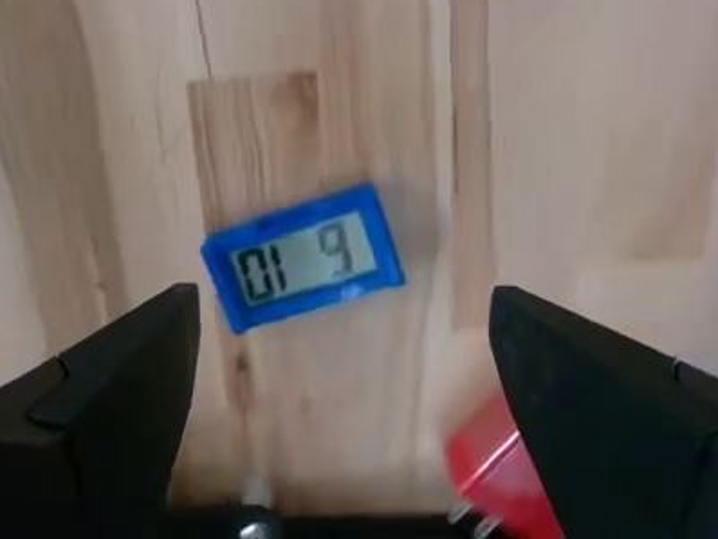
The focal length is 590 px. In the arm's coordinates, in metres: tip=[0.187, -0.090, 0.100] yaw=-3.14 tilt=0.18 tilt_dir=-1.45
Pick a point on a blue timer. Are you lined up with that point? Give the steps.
Blue timer: at (305, 258)
Going straight down, the gripper lands at: (327, 232)
Offset right in the picture ≈ -0.007 m
Offset up in the picture ≈ -0.010 m
Picture right, in the arm's axes = (cos(yaw), sin(yaw)) = (cos(-3.14), sin(-3.14)) = (-1.000, -0.002)
Picture up, in the arm's axes = (-sin(yaw), cos(yaw)) = (0.002, -1.000)
Move = offset right × picture right + offset up × picture up = -0.007 × (-1.000, -0.002) + (-0.010) × (0.002, -1.000) = (0.007, 0.010) m
Goal = tip + move = (0.187, -0.090) + (0.007, 0.010) = (0.194, -0.080) m
Length of the move = √(0.007² + 0.010²) = 0.012 m
Lined up (within 0.02 m)? 0.012 < 0.02, so yes
